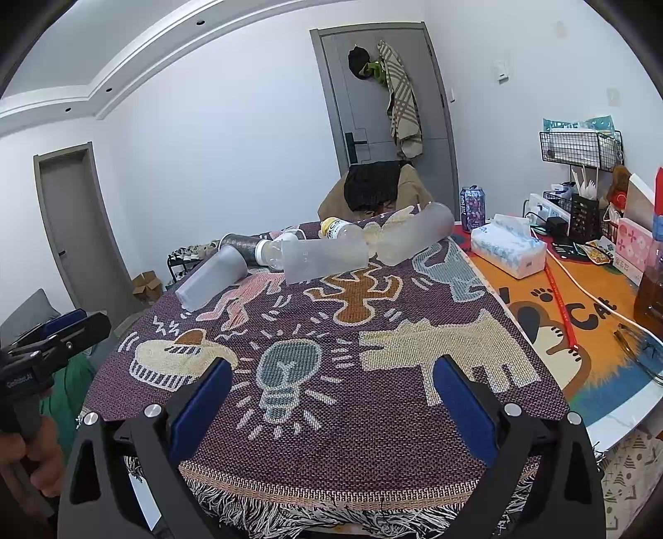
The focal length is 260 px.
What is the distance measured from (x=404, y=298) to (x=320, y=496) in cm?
28.7

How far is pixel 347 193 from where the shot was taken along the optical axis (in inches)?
45.67

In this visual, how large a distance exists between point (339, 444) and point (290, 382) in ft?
0.318

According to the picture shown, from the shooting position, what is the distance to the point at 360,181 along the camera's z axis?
1.110 metres

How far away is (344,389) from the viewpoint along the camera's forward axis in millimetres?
243

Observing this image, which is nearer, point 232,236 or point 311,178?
point 232,236

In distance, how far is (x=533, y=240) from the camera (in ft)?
1.087

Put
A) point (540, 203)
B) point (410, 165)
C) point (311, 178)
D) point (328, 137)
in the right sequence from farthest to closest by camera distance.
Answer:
point (311, 178)
point (328, 137)
point (410, 165)
point (540, 203)

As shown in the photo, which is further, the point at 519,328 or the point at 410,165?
the point at 410,165

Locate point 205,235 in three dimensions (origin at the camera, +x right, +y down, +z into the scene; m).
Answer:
(-1.116, -0.436, 2.044)

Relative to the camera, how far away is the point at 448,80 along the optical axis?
1212 mm

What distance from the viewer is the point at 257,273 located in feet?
1.848

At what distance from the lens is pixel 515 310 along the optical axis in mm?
289

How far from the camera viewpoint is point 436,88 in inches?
52.91

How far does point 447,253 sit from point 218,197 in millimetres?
1949

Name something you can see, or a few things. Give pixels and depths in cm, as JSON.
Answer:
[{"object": "tissue box", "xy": [507, 251], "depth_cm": 35.3}, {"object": "drink can", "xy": [473, 207], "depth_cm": 52.1}]

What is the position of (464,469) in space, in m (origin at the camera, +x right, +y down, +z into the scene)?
(0.103, 0.143, 0.138)

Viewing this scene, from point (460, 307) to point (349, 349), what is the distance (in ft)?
0.536
